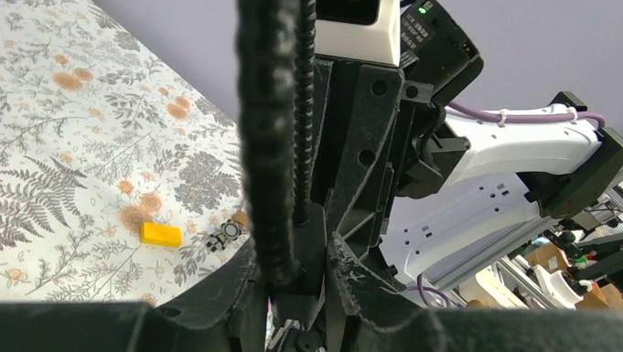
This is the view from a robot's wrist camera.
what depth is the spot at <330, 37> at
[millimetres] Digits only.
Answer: 196
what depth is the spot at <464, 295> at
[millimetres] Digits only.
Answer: 931
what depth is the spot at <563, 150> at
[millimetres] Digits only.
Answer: 402
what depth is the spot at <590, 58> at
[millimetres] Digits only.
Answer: 666
